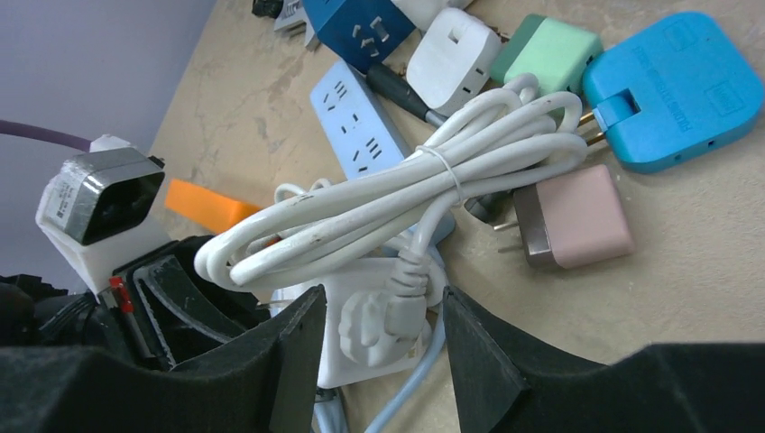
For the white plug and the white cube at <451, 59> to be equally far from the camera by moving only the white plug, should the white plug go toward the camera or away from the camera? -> Away from the camera.
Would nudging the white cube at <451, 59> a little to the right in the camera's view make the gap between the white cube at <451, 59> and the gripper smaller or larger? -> Larger.
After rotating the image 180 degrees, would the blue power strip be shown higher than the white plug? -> No.
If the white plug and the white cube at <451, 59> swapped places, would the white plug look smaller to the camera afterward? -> Yes.
